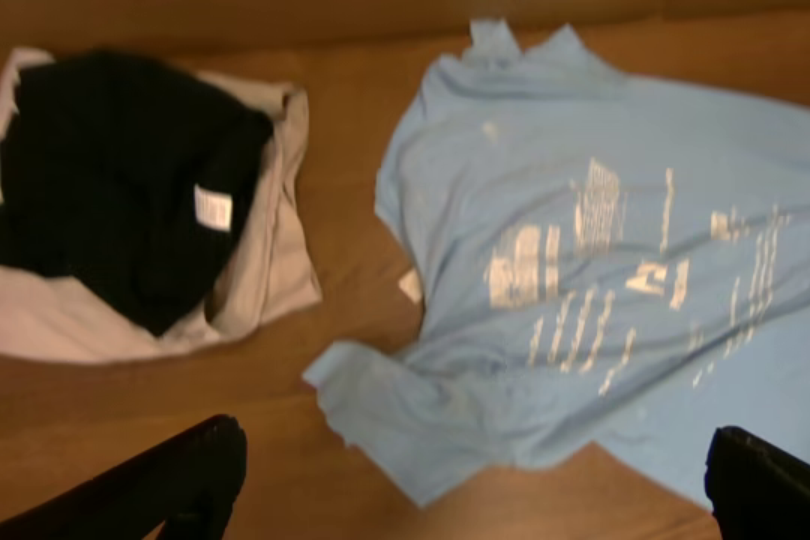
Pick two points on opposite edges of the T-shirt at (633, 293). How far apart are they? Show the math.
Real size ≈ 42.3 cm
Endpoints: (628, 463), (640, 76)
Apparent size = sqrt((640 - 628)^2 + (463 - 76)^2) = 387 px
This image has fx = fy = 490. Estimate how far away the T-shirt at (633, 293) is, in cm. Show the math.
Depth = focal length * real size / apparent size = 490 * 42.3 / 387 = 53.6 cm
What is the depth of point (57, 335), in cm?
42.3
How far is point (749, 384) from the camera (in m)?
0.50
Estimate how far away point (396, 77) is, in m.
0.54
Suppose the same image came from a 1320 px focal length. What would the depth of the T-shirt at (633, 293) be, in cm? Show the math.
Depth = focal length * real size / apparent size = 1320 * 42.3 / 387 = 144.3 cm
